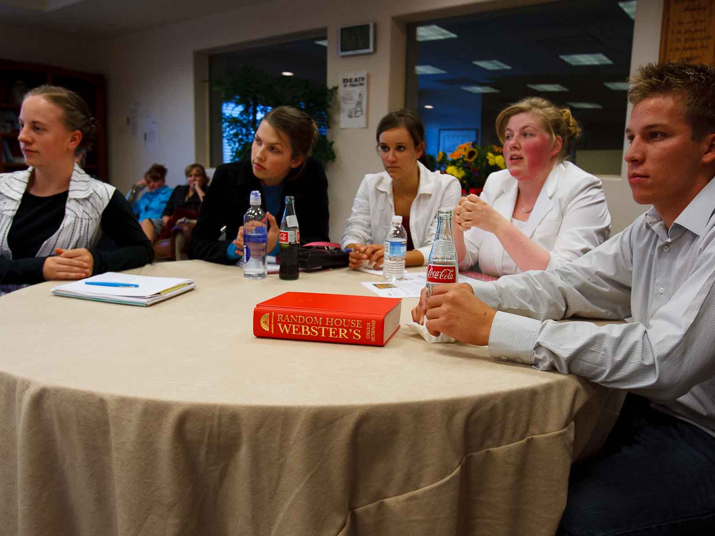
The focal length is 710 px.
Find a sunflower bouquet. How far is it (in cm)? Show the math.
Position in the image: (471, 163)
Edges: (437, 167), (503, 161)
Size in pixels = √((503 - 437)² + (167 - 161)²) = 66 px
Physical size ≈ 29.5 cm
Depth = focal length × physical size / size in pixels = 710 × 29.5 / 66 = 317.3 cm
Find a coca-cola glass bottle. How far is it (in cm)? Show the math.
Position in the image: (442, 253)
Edges: (429, 297), (446, 208)
Size in pixels = √((446 - 429)² + (297 - 208)²) = 91 px
Physical size ≈ 19.2 cm
Depth = focal length × physical size / size in pixels = 710 × 19.2 / 91 = 149.8 cm
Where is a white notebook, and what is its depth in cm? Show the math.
Position in the image: (125, 288)
Edges: (50, 290), (195, 284)
Size in pixels = √((195 - 50)² + (290 - 284)²) = 145 px
Physical size ≈ 31.6 cm
Depth = focal length × physical size / size in pixels = 710 × 31.6 / 145 = 154.7 cm
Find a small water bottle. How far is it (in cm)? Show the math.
Position in the image: (254, 239)
Edges: (254, 190), (255, 278)
Size in pixels = √((255 - 254)² + (278 - 190)²) = 88 px
Physical size ≈ 23.2 cm
Depth = focal length × physical size / size in pixels = 710 × 23.2 / 88 = 187.2 cm
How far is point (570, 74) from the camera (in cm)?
393.5
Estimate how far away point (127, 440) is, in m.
1.004
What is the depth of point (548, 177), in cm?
211.8
